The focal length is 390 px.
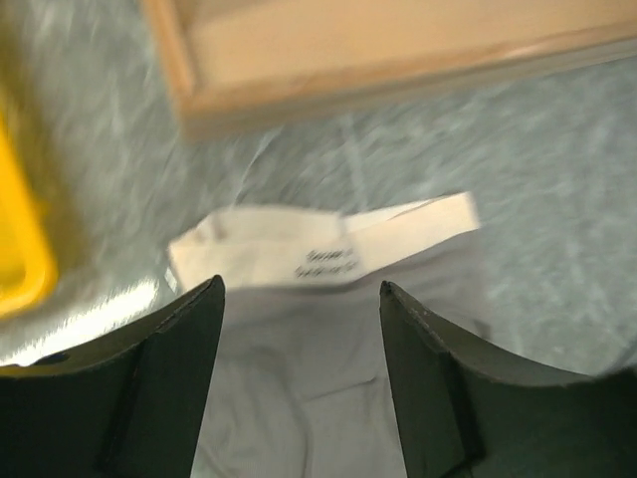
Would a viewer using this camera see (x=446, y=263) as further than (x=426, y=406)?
Yes

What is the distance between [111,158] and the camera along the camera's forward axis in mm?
285

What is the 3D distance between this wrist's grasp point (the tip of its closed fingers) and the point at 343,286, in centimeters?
17.1

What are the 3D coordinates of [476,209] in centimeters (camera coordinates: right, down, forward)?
(15.0, -3.0, 36.6)

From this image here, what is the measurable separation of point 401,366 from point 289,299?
0.198m

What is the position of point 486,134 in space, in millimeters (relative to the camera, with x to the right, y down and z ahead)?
(167, -105, 383)

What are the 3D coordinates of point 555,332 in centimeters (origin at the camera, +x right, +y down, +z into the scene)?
(22.8, 8.6, 36.8)

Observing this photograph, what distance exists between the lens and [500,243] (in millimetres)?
367

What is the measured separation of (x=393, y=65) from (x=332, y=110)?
0.060 metres

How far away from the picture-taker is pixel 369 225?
332 millimetres

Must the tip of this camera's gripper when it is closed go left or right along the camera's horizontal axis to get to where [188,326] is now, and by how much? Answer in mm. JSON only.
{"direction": "left", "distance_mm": 30}

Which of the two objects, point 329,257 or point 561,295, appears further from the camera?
point 561,295

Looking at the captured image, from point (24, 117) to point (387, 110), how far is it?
0.287m

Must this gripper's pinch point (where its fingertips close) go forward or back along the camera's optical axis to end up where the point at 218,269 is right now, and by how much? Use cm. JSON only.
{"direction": "forward", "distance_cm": 11.9}

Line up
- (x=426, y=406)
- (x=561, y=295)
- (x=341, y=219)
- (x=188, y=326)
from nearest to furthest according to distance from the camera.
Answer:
(x=426, y=406), (x=188, y=326), (x=341, y=219), (x=561, y=295)

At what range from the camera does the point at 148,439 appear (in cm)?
8.4

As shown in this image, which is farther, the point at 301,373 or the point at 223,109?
the point at 301,373

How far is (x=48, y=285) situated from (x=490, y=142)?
0.387 metres

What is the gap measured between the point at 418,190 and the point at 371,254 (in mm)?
77

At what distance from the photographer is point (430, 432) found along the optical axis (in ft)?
0.277

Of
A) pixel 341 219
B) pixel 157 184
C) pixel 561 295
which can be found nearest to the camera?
pixel 157 184

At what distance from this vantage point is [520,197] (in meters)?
0.382

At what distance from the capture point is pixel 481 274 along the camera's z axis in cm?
35.6

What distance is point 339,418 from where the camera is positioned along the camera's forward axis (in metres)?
0.300

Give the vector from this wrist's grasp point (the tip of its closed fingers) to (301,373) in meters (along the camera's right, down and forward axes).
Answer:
(-0.006, 0.084, 0.148)

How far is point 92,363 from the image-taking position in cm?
7.1

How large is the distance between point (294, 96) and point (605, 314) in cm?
37.1
